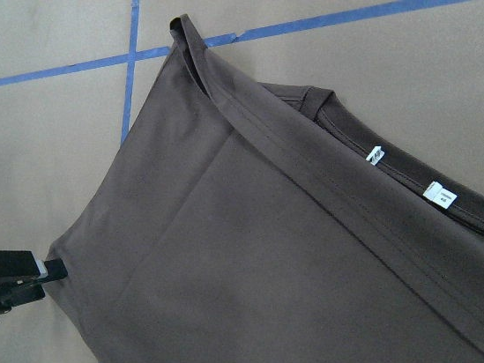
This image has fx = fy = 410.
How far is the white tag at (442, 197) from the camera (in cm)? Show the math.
Physical size ≈ 1.8 cm
Edge pixels: (429, 188), (451, 203)
Size in the image = √((451 − 429)² + (203 − 188)²) = 27 px
Depth = focal length × physical size ÷ size in the image = 410 × 1.8 ÷ 27 = 27.3 cm
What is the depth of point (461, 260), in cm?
28.1
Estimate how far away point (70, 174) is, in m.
0.475
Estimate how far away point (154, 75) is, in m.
0.428
